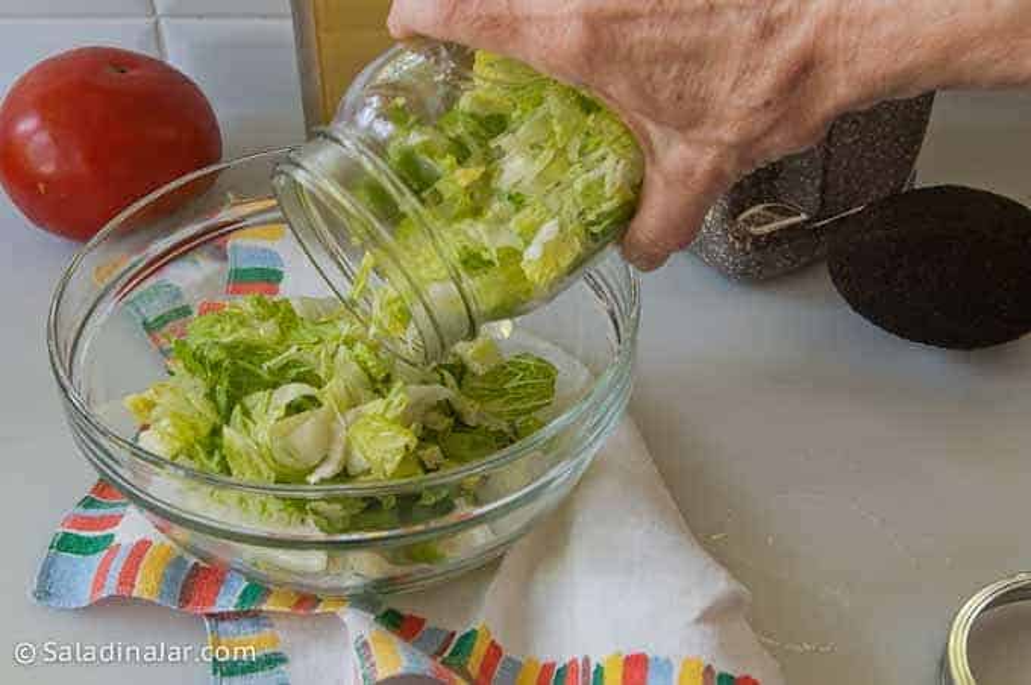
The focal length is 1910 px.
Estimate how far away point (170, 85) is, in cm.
84.7
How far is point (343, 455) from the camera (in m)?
0.674
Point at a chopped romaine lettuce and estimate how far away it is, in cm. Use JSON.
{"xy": [331, 409], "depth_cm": 68.1}
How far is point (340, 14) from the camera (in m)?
0.828
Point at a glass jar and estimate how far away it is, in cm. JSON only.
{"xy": [458, 194], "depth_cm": 61.5}
